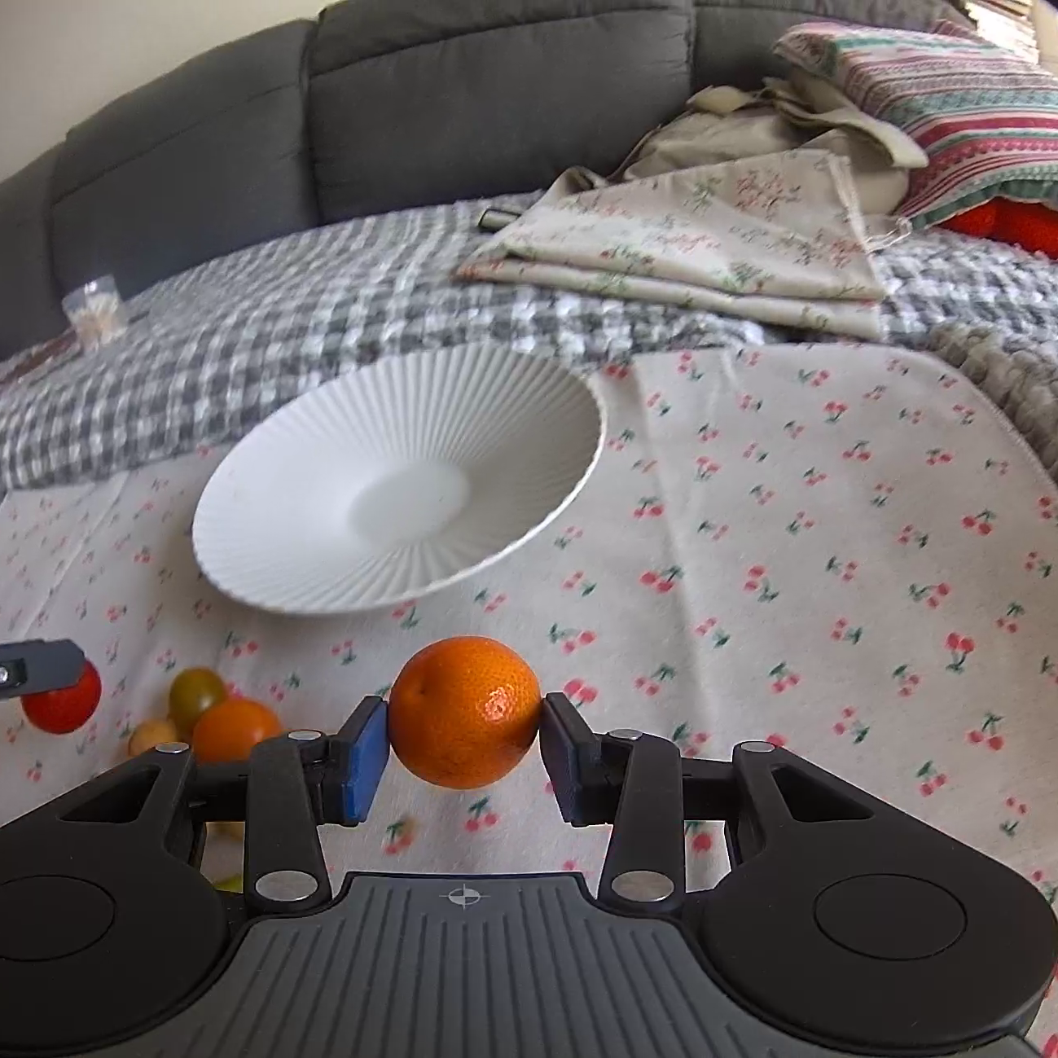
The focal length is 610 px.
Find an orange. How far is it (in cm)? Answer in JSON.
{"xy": [467, 699], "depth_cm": 12.6}
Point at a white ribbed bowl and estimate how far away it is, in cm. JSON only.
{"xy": [408, 471], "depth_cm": 34.5}
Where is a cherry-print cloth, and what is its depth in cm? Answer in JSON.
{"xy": [811, 548], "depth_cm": 23.3}
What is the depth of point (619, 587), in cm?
25.3
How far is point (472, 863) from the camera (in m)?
0.178
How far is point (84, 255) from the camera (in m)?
0.868
